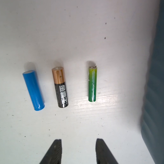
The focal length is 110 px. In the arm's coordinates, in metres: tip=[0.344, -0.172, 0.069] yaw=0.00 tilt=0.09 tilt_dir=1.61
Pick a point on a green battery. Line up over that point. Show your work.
Green battery: pixel (92, 84)
Spot straight below the gripper: (80, 105)
Gap right in the image ~ 0.014 m
Gap up in the image ~ 0.035 m
Image right, in the arm's axes = (cos(yaw), sin(yaw)) = (cos(0.00), sin(0.00)) = (1.000, 0.000)
Image up, in the arm's axes = (-sin(yaw), cos(yaw)) = (0.000, 1.000)
Move = gap right * image right + gap up * image up = 0.014 * (1.000, 0.000) + 0.035 * (0.000, 1.000) = (0.014, 0.035) m
New position = tip + move = (0.344, -0.172) + (0.014, 0.035) = (0.358, -0.137) m
Length of the move = sqrt(0.014**2 + 0.035**2) = 0.038 m
Lined up to begin with (within 0.02 m)? 0.038 >= 0.02, so no
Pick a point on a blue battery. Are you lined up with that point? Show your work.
Blue battery: pixel (33, 90)
Spot straight below the gripper: (80, 105)
Gap right in the image ~ -0.057 m
Gap up in the image ~ 0.028 m
Image right, in the arm's axes = (cos(yaw), sin(yaw)) = (cos(0.00), sin(0.00)) = (1.000, 0.000)
Image up, in the arm's axes = (-sin(yaw), cos(yaw)) = (0.000, 1.000)
Move = gap right * image right + gap up * image up = -0.057 * (1.000, 0.000) + 0.028 * (0.000, 1.000) = (-0.057, 0.028) m
New position = tip + move = (0.344, -0.172) + (-0.057, 0.028) = (0.287, -0.144) m
Length of the move = sqrt((-0.057)**2 + 0.028**2) = 0.064 m
Lined up (within 0.02 m)? 0.064 >= 0.02, so no
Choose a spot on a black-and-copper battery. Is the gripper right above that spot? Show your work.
Black-and-copper battery: pixel (60, 87)
Spot straight below the gripper: (80, 105)
Gap right in the image ~ -0.024 m
Gap up in the image ~ 0.033 m
Image right, in the arm's axes = (cos(yaw), sin(yaw)) = (cos(0.00), sin(0.00)) = (1.000, 0.000)
Image up, in the arm's axes = (-sin(yaw), cos(yaw)) = (0.000, 1.000)
Move = gap right * image right + gap up * image up = -0.024 * (1.000, 0.000) + 0.033 * (0.000, 1.000) = (-0.024, 0.033) m
New position = tip + move = (0.344, -0.172) + (-0.024, 0.033) = (0.320, -0.139) m
Length of the move = sqrt((-0.024)**2 + 0.033**2) = 0.041 m
Lined up (within 0.02 m)? 0.041 >= 0.02, so no
